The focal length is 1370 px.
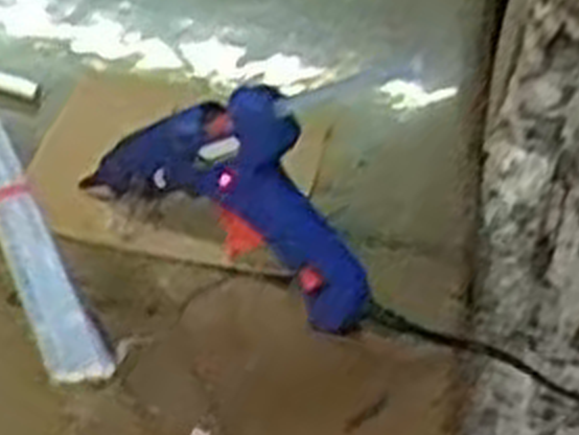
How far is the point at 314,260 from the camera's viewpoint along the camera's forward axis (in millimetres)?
570

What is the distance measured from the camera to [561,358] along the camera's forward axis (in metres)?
0.657

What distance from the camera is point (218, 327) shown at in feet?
1.905

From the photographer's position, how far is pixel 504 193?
688mm

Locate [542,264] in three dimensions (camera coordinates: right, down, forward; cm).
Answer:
(12.4, 2.3, 67.9)

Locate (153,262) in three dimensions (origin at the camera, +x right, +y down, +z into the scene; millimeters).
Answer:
(-60, 20, 604)

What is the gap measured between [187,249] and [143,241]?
0.020 metres

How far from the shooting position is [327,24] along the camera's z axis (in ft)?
2.779

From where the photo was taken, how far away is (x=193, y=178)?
0.575 metres

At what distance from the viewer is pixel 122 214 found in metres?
0.616

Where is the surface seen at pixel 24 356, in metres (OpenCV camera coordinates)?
(-0.108, 0.056, 0.549)

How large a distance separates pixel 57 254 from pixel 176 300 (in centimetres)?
5.6

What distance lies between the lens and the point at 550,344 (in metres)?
0.661

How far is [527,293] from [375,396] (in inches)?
6.37

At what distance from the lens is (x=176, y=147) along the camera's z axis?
1.879 feet

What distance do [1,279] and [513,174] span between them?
0.259 metres
